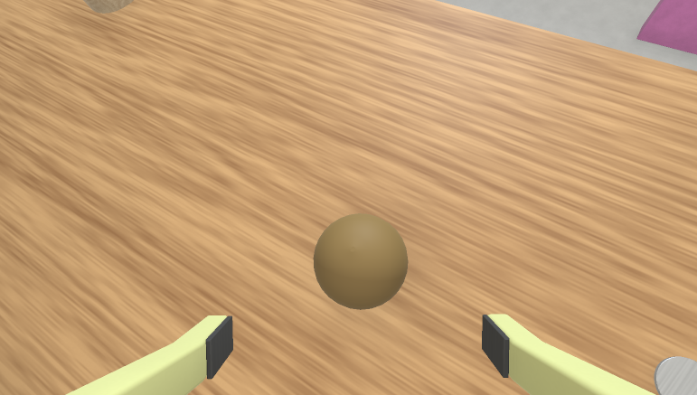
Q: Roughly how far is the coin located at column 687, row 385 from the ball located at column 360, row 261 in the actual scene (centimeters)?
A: 14.0 cm
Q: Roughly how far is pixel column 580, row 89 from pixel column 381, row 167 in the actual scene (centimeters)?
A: 11.9 cm
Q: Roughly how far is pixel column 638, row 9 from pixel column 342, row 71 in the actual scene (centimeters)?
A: 161.2 cm
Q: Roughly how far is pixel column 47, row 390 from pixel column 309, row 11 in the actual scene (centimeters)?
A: 27.5 cm
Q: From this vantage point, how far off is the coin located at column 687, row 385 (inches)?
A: 5.7 in
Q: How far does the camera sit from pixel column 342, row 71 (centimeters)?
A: 23.7 cm
